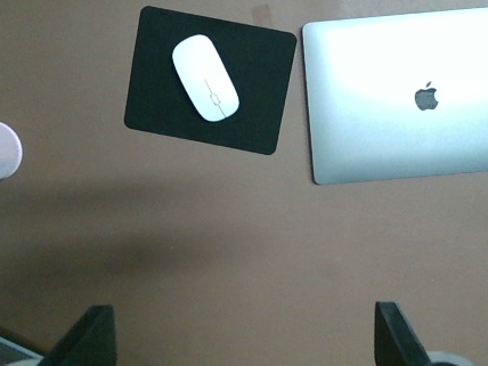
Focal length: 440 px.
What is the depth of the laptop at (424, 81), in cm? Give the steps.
Physical size ≈ 20.8 cm
Opposite edges: (419, 14), (433, 174)
Apparent size = √((433 − 419)² + (174 − 14)²) = 161 px
Distance from the camera = focal length × physical size ÷ apparent size = 440 × 20.8 ÷ 161 = 56.8 cm
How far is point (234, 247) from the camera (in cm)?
61.0
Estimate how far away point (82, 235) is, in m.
0.612
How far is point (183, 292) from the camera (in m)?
0.619
